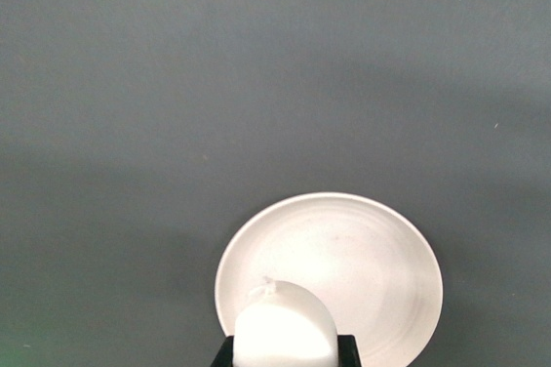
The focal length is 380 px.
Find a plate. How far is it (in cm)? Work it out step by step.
Pixel: (345, 247)
Edges: (226, 247), (441, 303)
Size in pixels = √((441 - 226)² + (303 - 247)²) = 222 px
Actual size ≈ 19.2 cm
Distance from the camera = focal length × actual size / size in pixels = 380 × 19.2 / 222 = 32.9 cm
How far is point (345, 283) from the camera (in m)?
0.352
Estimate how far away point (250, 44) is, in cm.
29.0
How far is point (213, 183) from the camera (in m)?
0.328
